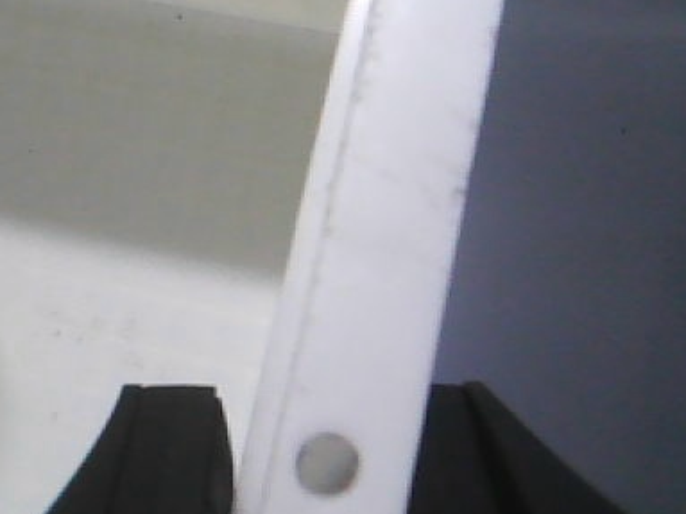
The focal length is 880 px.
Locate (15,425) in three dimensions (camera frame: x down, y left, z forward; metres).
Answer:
(0.058, 0.113, 0.305)

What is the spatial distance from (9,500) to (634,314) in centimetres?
84.6

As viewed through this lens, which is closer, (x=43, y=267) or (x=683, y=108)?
(x=43, y=267)

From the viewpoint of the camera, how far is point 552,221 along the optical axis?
3.737ft

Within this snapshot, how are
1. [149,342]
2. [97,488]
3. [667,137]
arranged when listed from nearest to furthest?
[97,488] < [149,342] < [667,137]

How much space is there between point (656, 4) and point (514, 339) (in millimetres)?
484

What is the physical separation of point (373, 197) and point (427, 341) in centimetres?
1.8

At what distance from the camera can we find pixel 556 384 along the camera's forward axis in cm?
113.2

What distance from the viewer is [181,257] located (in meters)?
0.315

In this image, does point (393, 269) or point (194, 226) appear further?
point (194, 226)

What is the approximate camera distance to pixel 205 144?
13.00 inches

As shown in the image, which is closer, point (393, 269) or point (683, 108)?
point (393, 269)

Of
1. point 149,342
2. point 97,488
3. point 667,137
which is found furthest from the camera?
point 667,137

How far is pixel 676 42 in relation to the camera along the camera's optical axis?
1217mm

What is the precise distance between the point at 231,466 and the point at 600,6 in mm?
1289

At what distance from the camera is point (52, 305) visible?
29.7 cm

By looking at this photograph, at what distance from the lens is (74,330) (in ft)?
0.999

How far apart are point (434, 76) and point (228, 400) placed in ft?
0.819

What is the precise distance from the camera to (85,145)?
326 millimetres

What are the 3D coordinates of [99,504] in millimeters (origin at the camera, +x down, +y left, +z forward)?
(23, 23, 85)

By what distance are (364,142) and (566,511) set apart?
0.045 meters

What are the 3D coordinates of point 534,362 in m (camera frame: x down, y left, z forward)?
(0.133, -0.241, 1.143)

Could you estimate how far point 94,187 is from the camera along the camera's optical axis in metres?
0.320
